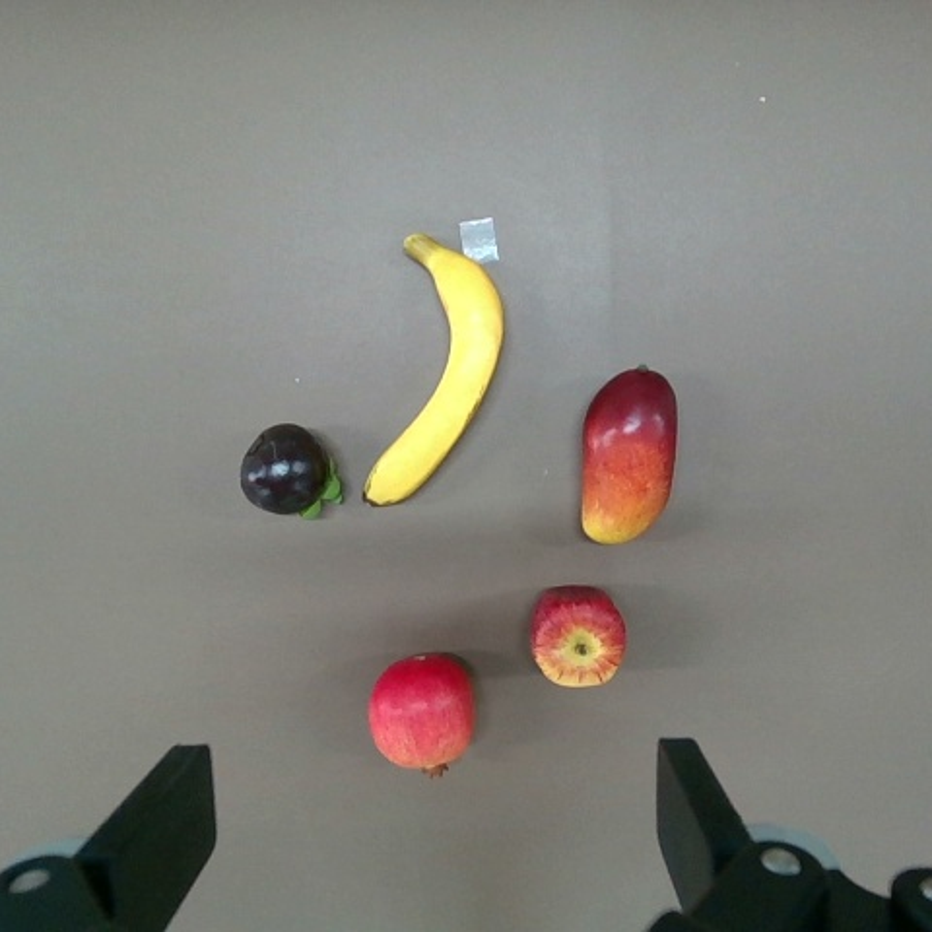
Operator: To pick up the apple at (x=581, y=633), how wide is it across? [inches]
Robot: 2.6 inches.
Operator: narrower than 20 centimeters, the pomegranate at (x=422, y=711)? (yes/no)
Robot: Yes.
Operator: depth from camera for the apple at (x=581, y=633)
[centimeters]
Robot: 51.1 centimeters.
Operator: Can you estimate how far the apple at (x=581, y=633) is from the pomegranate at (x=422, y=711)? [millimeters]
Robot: 121 millimeters.
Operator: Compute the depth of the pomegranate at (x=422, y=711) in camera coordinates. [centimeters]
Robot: 51.4 centimeters.
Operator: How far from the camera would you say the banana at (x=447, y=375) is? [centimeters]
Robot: 51.3 centimeters.
